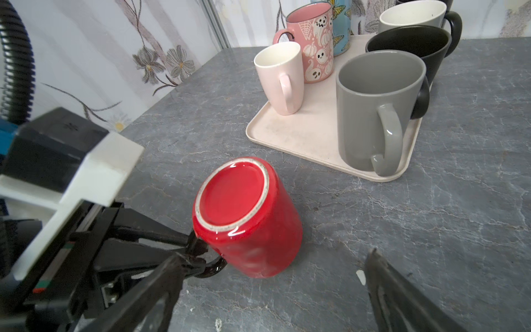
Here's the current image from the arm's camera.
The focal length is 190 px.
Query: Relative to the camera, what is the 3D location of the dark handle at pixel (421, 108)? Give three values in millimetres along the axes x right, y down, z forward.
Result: 165, -53, 208
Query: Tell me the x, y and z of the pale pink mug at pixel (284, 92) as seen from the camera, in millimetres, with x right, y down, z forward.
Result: 19, -97, 292
